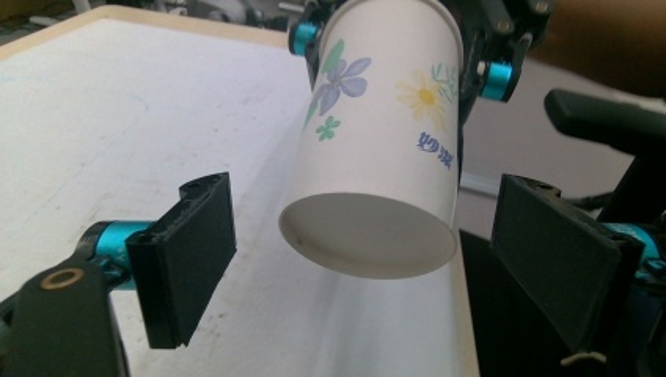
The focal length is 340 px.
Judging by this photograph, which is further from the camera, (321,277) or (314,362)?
(321,277)

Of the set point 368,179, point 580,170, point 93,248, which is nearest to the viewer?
point 93,248

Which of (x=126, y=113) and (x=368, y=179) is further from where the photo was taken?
(x=126, y=113)

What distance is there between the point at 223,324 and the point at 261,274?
0.128 ft

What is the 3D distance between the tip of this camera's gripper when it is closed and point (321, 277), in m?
0.128

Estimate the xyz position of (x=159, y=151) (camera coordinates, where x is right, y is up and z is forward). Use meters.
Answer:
(-0.155, 0.033, 0.303)

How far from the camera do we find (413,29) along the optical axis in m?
0.134

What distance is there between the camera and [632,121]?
34.4cm

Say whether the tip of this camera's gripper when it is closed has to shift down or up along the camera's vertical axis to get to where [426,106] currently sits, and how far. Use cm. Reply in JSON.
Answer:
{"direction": "up", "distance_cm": 3.6}

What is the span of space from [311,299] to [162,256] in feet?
0.526

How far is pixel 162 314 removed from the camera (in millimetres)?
73

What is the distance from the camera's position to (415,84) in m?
0.122

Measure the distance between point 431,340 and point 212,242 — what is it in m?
0.166

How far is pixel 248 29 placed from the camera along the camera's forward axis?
555 mm

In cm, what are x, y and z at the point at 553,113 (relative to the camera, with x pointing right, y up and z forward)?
(23.2, 7.8, 35.6)

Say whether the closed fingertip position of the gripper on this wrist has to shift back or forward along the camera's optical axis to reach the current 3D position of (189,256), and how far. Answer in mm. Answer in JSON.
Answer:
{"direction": "back", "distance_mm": 34}

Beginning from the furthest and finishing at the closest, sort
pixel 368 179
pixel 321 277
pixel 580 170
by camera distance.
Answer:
pixel 580 170
pixel 321 277
pixel 368 179

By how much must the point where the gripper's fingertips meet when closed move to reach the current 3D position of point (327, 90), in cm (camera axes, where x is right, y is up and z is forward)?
(-1.2, 4.4, 1.3)

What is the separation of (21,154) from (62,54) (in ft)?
0.677

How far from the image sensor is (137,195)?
0.263 m

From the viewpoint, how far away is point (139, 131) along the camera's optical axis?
32.2 centimetres

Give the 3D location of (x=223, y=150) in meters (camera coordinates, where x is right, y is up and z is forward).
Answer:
(-0.101, 0.035, 0.316)

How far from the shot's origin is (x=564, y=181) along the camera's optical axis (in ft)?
4.113

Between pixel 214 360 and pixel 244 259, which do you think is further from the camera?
pixel 244 259

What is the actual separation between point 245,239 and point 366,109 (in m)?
0.163

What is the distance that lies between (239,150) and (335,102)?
215mm

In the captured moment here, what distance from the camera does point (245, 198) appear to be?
274mm
